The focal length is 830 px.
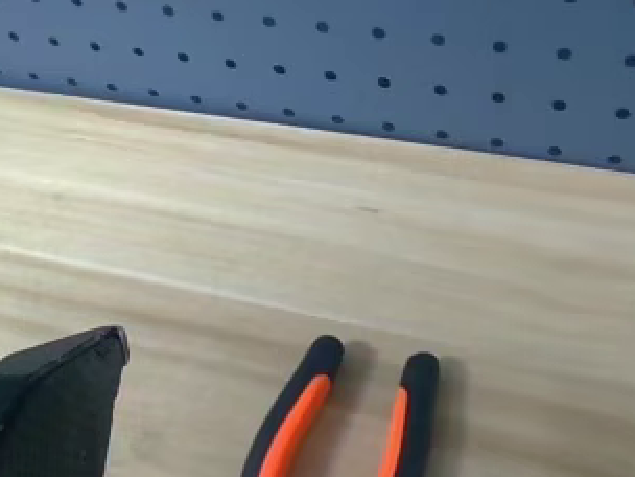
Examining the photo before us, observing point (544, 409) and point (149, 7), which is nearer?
point (544, 409)

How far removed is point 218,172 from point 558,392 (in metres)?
0.175

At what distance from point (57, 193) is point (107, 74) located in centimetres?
6.8

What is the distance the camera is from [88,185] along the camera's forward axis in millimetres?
371

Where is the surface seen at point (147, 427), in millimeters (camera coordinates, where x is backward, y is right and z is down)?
(-282, -59, 66)

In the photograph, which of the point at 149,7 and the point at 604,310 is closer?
the point at 604,310

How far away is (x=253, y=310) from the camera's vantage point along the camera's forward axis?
310 mm

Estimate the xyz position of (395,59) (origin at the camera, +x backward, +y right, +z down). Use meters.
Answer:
(-0.333, 0.031, -0.071)

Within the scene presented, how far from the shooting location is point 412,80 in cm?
33.8

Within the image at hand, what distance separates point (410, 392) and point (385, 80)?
14.4 cm

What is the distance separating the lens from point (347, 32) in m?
0.332

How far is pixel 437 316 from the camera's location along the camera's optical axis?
0.297 metres

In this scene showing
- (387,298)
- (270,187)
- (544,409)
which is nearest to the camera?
(544,409)

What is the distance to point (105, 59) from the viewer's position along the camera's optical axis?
39.4cm

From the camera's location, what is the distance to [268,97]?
374 mm

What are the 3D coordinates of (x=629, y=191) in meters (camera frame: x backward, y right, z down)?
(-0.326, 0.124, -0.018)

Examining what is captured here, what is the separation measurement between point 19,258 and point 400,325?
0.164 meters

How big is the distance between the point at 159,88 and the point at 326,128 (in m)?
0.084

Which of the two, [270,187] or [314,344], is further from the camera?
[270,187]

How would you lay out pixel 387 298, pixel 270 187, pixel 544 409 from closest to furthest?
pixel 544 409 < pixel 387 298 < pixel 270 187

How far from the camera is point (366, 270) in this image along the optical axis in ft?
1.036

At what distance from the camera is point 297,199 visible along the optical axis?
1.137 ft
